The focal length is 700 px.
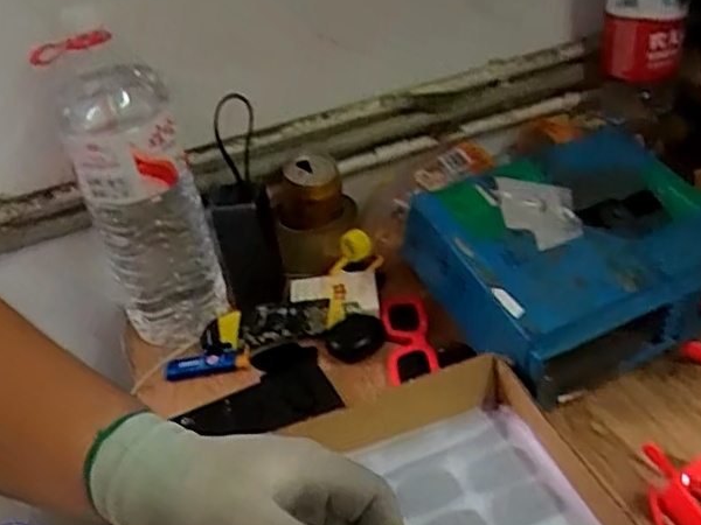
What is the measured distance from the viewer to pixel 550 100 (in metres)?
0.846

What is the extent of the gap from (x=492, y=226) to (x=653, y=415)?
19.6 cm

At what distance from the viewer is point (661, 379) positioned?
595mm

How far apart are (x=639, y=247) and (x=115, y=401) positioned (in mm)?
411

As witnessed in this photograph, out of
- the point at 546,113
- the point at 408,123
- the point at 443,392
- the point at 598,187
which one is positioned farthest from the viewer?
the point at 546,113

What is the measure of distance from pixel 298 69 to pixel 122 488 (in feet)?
2.729

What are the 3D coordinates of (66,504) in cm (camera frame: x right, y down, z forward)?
(-15.5, 13.2, 37.8)

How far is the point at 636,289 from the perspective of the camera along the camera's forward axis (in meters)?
0.552

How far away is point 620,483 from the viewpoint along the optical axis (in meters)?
0.533

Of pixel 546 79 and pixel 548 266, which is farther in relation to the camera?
pixel 546 79

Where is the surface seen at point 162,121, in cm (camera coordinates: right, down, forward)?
(-16.0, -12.0, 59.3)

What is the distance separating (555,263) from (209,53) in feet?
2.480

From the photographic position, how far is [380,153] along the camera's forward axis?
0.798 meters

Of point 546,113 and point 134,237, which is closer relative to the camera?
point 134,237

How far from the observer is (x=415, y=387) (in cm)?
54.4

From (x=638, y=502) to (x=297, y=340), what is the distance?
0.322 meters

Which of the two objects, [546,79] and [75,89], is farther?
[546,79]

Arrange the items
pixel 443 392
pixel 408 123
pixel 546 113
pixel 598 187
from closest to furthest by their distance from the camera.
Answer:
pixel 443 392 < pixel 598 187 < pixel 408 123 < pixel 546 113

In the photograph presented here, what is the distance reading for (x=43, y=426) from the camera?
38.1 cm

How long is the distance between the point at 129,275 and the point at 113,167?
0.384 ft

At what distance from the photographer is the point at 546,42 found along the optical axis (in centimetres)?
82.2

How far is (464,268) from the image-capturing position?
565 millimetres

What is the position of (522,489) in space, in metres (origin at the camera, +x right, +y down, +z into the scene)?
(0.123, 0.163, 0.506)
